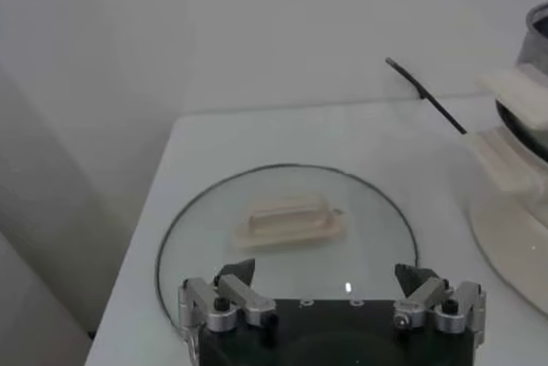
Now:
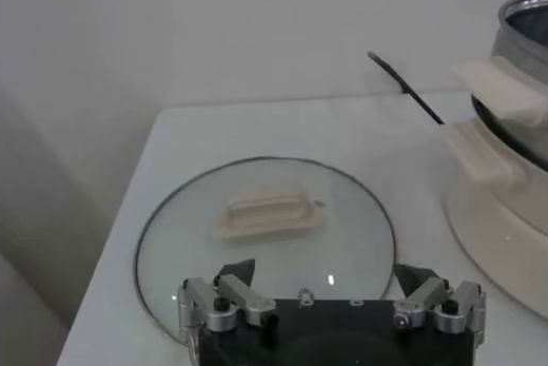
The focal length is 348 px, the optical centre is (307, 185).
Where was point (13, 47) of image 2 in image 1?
[39, 58]
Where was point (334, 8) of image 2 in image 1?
[352, 15]
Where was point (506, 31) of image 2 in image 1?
[534, 37]
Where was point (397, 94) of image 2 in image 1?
[415, 100]
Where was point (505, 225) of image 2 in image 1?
[533, 236]
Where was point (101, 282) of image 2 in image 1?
[124, 289]
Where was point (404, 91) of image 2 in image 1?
[421, 96]
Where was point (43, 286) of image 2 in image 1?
[63, 290]
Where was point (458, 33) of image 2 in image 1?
[478, 38]
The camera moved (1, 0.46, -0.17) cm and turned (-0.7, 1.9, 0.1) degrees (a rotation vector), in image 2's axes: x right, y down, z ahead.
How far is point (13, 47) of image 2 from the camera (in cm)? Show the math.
Match in image 1: (39, 58)
Lens distortion: small
With the camera's turn undone = (39, 58) rotated by (0.7, -1.9, -0.1) degrees = (19, 50)
Parallax in x = 19 − 13 = 6 px, too small to triangulate
Depth ≈ 50.8 cm
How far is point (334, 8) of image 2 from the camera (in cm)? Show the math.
Match in image 1: (352, 15)
Lens distortion: small
With the camera's turn undone = (352, 15) rotated by (0.7, -1.9, -0.1) degrees = (340, 10)
Parallax in x = 340 − 334 = 6 px, too small to triangulate
Depth ≈ 53.4 cm
